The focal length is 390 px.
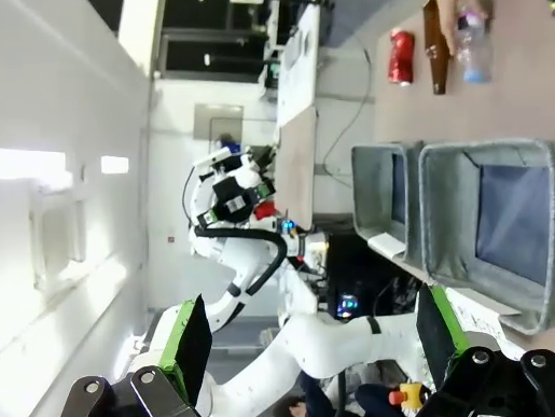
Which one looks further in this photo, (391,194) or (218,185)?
(391,194)

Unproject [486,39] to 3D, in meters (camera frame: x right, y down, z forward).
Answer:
(0.346, -0.286, 0.550)

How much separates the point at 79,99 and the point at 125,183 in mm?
1674

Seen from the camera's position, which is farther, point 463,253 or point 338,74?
point 338,74

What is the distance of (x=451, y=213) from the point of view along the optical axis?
1.994ft

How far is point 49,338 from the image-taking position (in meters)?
2.42

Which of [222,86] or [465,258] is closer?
[465,258]

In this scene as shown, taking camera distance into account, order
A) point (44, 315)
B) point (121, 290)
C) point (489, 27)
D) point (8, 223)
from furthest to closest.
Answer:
point (121, 290)
point (44, 315)
point (8, 223)
point (489, 27)

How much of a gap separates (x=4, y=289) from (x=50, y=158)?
1025 millimetres

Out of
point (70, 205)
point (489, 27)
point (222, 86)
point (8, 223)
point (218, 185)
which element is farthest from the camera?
point (222, 86)

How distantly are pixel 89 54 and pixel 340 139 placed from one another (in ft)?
7.51

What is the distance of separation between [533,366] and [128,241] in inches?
199.68

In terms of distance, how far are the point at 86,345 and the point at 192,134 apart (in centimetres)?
344.6

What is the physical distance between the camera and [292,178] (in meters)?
2.23

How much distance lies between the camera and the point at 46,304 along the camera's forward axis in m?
2.44

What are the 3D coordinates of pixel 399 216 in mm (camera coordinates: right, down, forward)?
(284, 18, 890)

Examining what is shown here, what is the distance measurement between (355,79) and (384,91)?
210.3 centimetres

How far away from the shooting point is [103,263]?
3776mm

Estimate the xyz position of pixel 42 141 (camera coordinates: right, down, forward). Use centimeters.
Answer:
(-162.0, -45.6, 234.6)

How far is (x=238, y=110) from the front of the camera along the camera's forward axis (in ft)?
18.79

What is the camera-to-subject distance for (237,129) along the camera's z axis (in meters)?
5.78

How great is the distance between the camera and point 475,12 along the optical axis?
53.1 centimetres

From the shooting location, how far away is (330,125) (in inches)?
116.98
